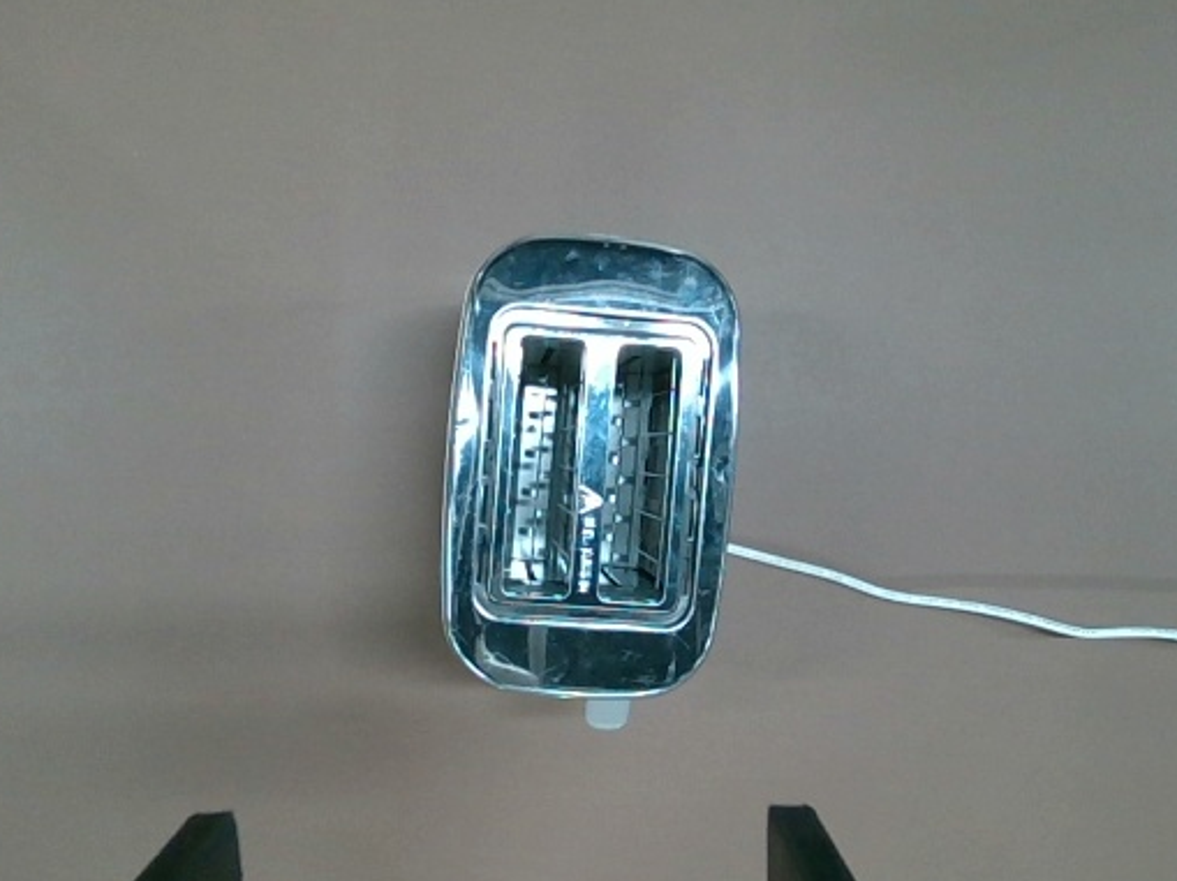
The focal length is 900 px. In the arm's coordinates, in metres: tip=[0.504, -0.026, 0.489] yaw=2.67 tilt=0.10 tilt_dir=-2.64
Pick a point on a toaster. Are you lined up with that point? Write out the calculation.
Toaster: at (588, 495)
Spot straight below the gripper: (505, 589)
Gap right in the image ~ 0.044 m
Gap up in the image ~ 0.050 m
Image right, in the arm's axes = (cos(yaw), sin(yaw)) = (cos(2.67), sin(2.67)) = (-0.891, 0.454)
Image up, in the arm's axes = (-sin(yaw), cos(yaw)) = (-0.454, -0.891)
Move = gap right * image right + gap up * image up = 0.044 * (-0.891, 0.454) + 0.050 * (-0.454, -0.891) = (-0.062, -0.025) m
Target = tip + move = (0.504, -0.026) + (-0.062, -0.025) = (0.442, -0.051) m
Length of the move = sqrt((-0.062)**2 + (-0.025)**2) = 0.067 m
Lined up (within 0.02 m)? 0.067 >= 0.02, so no
